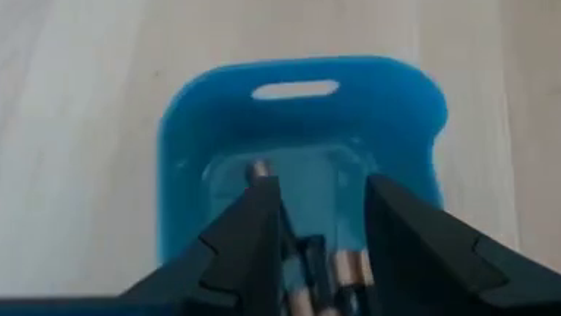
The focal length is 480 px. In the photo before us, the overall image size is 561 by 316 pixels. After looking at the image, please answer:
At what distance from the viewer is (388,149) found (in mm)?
208

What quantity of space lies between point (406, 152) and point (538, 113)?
0.096 metres

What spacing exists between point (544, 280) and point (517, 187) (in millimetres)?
187

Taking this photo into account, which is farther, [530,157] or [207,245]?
[530,157]

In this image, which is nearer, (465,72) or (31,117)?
(31,117)

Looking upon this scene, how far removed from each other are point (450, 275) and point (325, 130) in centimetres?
15.3

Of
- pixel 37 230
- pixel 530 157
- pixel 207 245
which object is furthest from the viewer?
pixel 530 157

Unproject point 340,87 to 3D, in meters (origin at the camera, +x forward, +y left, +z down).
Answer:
(0.189, -0.024, -0.028)

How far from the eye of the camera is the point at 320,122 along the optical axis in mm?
210

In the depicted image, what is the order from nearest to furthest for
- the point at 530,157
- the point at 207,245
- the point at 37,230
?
the point at 207,245
the point at 37,230
the point at 530,157

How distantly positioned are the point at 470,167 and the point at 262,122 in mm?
105

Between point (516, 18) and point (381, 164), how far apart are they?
0.416 feet

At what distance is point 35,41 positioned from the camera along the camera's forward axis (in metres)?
0.224

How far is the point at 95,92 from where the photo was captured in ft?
0.725

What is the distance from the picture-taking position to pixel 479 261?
0.223 feet

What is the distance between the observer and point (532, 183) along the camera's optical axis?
23.4 centimetres

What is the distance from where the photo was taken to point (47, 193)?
20.6 centimetres

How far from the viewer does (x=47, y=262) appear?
0.198 metres

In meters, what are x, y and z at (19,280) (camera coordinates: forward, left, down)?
(0.195, 0.105, 0.049)

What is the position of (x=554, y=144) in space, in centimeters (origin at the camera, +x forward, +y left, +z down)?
(24.1, -13.9, -0.7)

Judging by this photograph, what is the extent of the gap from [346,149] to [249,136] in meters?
0.046

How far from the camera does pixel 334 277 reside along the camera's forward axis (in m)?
0.202
